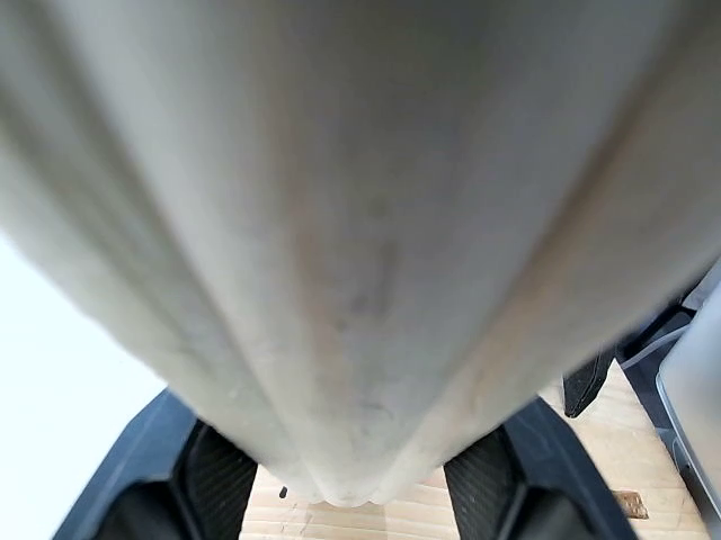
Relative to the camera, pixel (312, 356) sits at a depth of 58 millimetres.
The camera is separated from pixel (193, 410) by 64 millimetres.
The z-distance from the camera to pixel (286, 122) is 53 millimetres.
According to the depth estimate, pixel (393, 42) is 51 millimetres from the camera.
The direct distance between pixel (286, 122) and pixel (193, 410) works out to 53 millimetres.
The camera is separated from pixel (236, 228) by 55 millimetres.
